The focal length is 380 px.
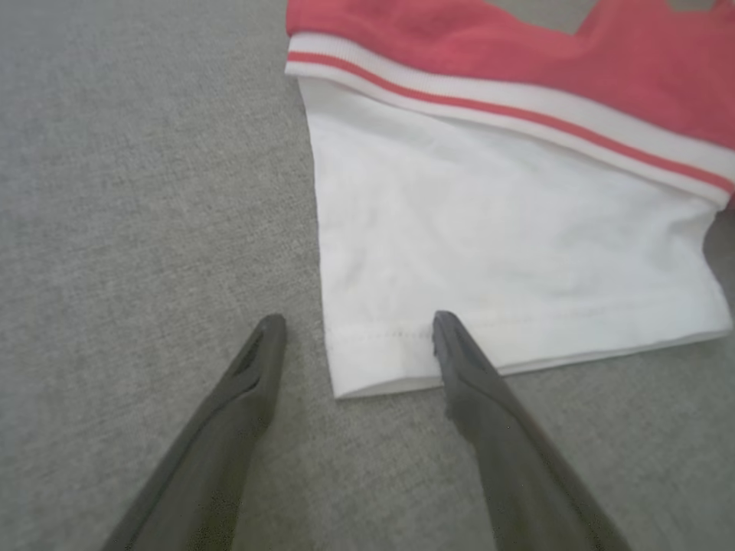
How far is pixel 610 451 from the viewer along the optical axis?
10.0 centimetres

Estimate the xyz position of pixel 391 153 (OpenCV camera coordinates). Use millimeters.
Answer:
(9, -44, 137)

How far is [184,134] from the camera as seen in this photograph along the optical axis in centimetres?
13.0

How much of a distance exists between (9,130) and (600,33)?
8.11 inches

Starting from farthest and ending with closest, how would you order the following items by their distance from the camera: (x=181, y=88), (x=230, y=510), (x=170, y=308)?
(x=181, y=88) > (x=170, y=308) > (x=230, y=510)

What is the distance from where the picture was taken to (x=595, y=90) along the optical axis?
0.424 feet

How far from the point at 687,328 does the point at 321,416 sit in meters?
0.12

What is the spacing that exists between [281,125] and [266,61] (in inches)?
1.71

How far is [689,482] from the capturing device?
0.10 meters

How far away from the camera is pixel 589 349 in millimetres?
111

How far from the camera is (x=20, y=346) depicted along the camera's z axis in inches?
3.33

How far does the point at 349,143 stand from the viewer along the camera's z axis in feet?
0.45

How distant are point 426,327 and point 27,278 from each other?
0.11 metres

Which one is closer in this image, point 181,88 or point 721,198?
point 721,198

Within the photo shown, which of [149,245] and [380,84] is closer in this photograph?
[149,245]

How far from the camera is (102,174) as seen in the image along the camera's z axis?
0.377ft

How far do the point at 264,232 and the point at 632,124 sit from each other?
5.01 inches

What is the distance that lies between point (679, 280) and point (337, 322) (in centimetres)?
11.4

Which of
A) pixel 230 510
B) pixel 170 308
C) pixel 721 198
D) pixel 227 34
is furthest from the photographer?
pixel 227 34

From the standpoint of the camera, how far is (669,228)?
0.13m

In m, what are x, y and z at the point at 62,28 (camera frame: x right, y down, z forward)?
(-0.136, -0.110, 0.160)

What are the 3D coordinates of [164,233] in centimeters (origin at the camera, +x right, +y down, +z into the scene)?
(-5.9, -1.2, 10.8)
